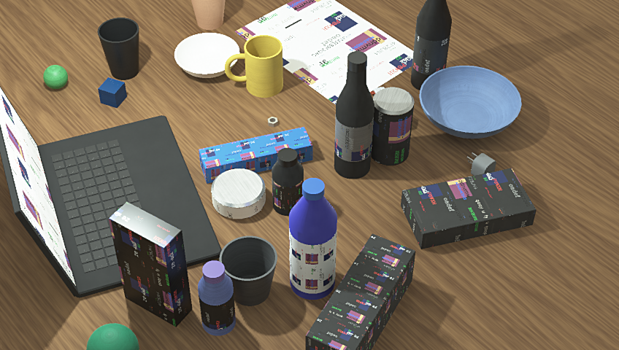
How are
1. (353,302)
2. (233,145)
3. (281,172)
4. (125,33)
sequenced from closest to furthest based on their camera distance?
(353,302) → (281,172) → (233,145) → (125,33)

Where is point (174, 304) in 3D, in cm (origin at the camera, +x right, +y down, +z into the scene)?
(-18.9, 18.1, 139.7)

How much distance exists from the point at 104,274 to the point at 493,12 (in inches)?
36.81

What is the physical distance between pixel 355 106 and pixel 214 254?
31.1 cm

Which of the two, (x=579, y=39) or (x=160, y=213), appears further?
(x=579, y=39)

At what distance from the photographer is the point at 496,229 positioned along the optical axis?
1.551 meters

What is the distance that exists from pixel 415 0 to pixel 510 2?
187 millimetres

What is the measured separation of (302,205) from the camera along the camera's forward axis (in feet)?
4.453

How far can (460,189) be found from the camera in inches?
61.93

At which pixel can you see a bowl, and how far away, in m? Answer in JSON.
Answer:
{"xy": [469, 101], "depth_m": 1.766}

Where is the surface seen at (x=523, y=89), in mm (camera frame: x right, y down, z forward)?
(382, -154, 1796)

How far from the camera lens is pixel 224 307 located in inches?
54.34

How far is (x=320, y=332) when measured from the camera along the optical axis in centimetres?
134.1

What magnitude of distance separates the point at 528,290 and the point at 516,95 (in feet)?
1.284

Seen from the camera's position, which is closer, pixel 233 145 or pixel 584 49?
pixel 233 145

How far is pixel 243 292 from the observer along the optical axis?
1425 millimetres

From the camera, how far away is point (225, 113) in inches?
68.86

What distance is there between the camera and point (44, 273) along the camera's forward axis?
1.501 metres
